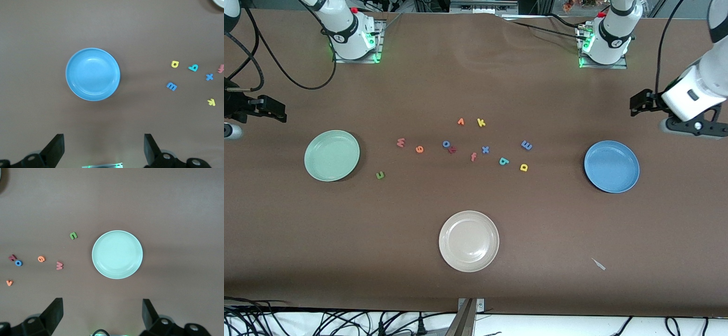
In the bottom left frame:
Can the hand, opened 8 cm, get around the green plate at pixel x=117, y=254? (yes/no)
No
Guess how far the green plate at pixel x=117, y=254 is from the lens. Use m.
~0.548 m
